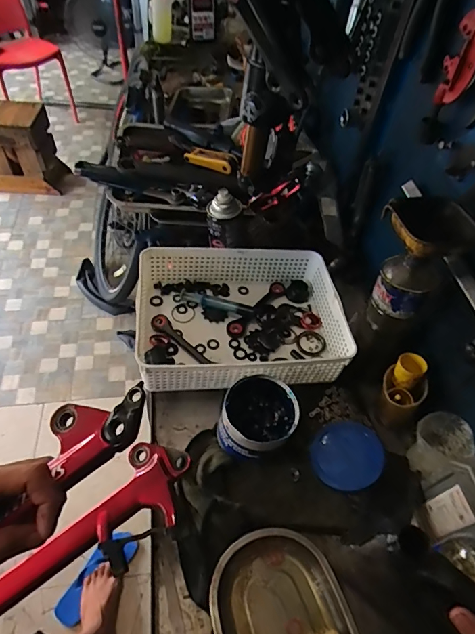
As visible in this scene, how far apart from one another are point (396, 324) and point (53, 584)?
1200 millimetres

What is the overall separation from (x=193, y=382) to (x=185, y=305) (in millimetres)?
174

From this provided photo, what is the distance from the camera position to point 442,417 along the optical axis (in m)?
0.58

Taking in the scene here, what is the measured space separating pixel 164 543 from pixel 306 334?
0.39 metres

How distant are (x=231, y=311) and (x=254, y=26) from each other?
0.42 meters

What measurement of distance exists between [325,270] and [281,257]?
82 millimetres

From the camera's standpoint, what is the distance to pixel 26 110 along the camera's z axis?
6.792 ft

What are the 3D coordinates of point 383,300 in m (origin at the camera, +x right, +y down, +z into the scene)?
(0.200, -0.023, 0.564)

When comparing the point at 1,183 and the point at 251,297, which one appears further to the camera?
the point at 1,183

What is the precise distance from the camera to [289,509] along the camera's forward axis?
570 millimetres

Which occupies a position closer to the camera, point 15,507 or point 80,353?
point 15,507

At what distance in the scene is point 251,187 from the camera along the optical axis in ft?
1.97

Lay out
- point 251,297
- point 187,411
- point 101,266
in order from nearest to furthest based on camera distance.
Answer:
point 187,411
point 251,297
point 101,266

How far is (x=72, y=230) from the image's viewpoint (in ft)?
7.02

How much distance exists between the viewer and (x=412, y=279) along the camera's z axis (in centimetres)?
54.4

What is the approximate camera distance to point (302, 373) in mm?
628

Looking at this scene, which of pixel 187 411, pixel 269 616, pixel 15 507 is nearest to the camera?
pixel 15 507

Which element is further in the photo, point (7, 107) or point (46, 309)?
point (7, 107)

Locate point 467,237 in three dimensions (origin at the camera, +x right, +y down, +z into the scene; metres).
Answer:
(0.270, -0.094, 0.486)

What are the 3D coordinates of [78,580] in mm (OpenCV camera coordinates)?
(-454, 753, 1179)

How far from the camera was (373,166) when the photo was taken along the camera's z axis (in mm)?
724

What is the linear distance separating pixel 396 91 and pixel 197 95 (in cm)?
86.3

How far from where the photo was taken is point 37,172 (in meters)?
2.32
